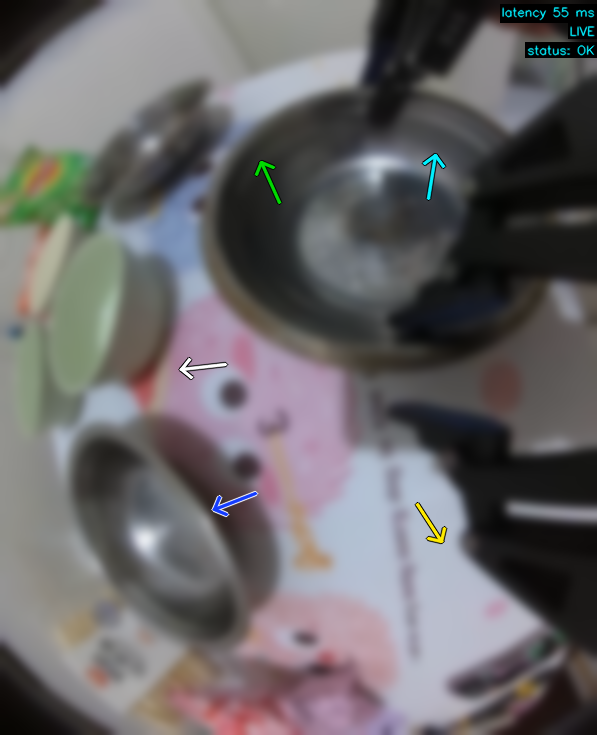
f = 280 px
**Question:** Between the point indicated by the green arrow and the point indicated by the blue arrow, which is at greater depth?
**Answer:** the point indicated by the blue arrow

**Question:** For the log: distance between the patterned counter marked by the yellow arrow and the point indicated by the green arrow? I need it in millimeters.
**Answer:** 255 millimetres

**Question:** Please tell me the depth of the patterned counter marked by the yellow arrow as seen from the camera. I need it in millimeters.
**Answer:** 137 millimetres

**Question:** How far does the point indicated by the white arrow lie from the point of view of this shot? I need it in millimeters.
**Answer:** 185 millimetres

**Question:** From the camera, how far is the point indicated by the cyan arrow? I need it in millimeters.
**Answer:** 139 millimetres

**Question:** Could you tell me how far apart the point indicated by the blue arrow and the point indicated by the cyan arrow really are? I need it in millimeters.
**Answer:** 283 millimetres

